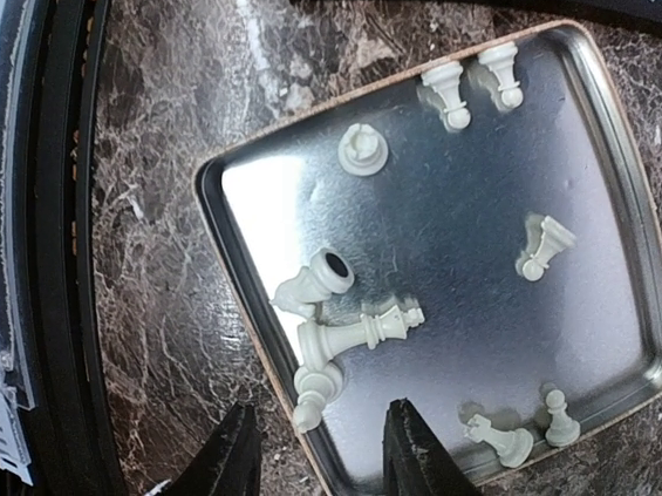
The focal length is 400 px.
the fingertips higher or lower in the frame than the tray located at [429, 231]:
lower
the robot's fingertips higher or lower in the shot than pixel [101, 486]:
higher
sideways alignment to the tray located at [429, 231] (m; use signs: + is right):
0.04
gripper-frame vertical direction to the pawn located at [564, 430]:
down
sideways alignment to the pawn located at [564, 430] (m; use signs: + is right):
0.10
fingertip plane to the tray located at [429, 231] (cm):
7
